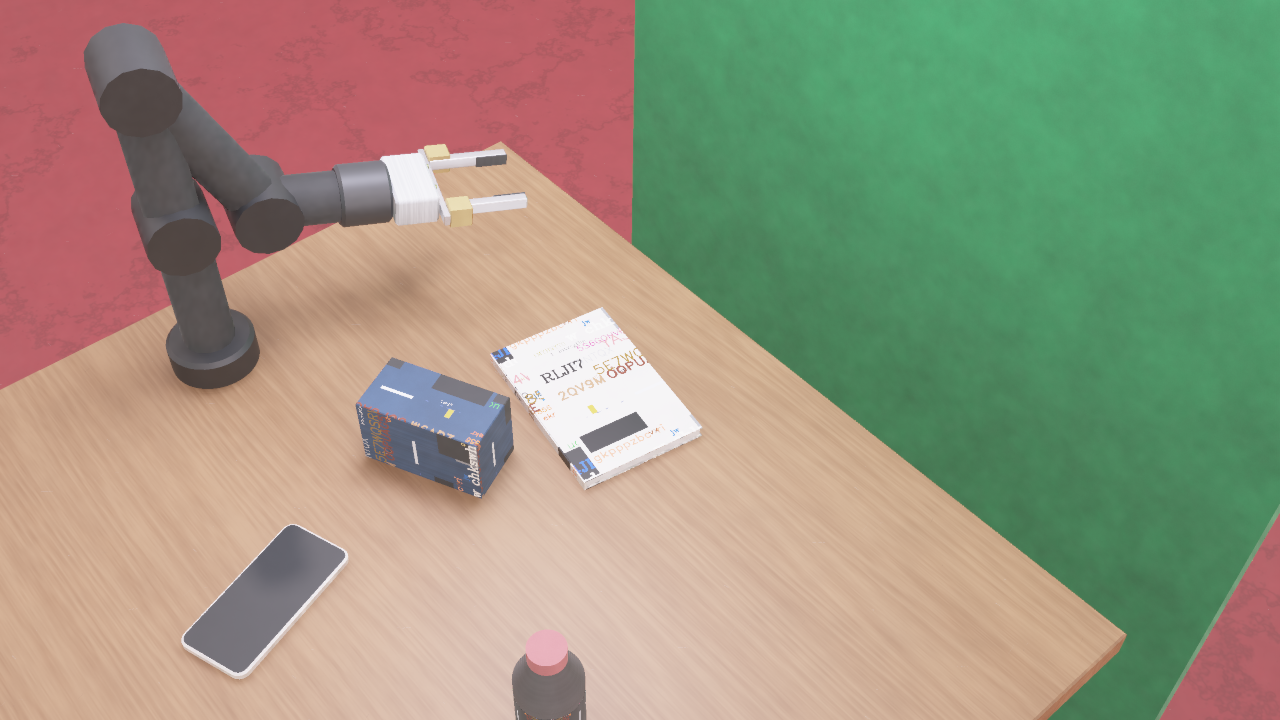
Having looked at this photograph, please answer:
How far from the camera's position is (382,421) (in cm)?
121.8

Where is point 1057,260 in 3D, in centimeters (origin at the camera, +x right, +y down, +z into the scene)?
(39.4, -9.4, 130.5)

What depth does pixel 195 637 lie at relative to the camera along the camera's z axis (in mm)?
1127

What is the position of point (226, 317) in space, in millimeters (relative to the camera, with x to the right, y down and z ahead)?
(-388, -40, 1299)

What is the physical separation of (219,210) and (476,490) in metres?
1.555

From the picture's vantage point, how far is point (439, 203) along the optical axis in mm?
1304

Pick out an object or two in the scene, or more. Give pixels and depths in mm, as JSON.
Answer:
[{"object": "bottle", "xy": [549, 680], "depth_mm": 985}, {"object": "box", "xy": [436, 427], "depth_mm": 1199}]

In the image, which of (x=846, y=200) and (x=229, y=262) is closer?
(x=846, y=200)

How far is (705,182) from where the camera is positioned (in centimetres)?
169.5

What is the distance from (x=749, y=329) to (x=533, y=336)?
0.484 meters

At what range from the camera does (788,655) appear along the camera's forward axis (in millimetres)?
1133

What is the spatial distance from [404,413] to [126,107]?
338 millimetres

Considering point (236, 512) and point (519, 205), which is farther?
point (519, 205)

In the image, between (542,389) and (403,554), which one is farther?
(542,389)

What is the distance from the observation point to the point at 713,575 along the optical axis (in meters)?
1.186

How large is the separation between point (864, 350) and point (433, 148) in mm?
562

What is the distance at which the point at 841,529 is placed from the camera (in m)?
1.221

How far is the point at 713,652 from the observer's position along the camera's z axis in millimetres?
1134
